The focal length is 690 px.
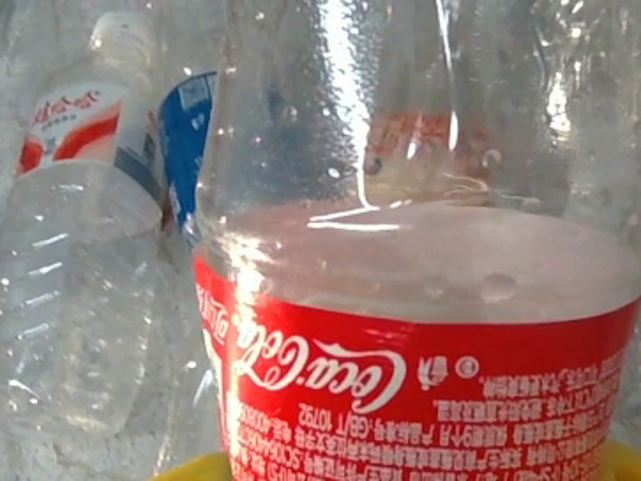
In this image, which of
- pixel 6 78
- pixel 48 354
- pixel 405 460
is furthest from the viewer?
pixel 6 78

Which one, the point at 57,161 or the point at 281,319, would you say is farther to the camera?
the point at 57,161

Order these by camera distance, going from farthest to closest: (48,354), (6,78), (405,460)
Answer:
(6,78), (48,354), (405,460)

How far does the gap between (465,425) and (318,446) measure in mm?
14

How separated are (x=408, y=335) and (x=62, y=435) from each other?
11.95 inches

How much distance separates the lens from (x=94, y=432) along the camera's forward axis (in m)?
0.321

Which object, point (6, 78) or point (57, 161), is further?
point (6, 78)

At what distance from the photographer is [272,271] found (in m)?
0.067

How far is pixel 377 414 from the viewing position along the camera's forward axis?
0.203 ft

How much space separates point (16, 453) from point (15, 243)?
96mm

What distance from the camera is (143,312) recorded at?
1.126ft

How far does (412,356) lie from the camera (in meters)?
0.060

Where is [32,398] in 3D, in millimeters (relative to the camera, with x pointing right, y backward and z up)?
(-128, -324, -71)

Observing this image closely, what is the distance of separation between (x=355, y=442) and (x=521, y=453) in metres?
0.015

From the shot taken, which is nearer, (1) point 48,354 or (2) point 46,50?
(1) point 48,354

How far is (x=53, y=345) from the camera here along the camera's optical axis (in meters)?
0.314

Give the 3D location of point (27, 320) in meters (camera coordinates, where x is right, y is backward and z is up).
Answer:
(-0.118, -0.295, -0.033)

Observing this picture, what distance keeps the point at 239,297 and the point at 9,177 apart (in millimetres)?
393

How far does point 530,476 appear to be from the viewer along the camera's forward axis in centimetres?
6.2

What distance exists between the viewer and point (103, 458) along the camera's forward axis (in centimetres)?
31.5

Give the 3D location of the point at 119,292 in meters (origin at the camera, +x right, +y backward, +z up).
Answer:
(-0.098, -0.352, -0.025)

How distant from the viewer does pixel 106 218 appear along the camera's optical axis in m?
0.326
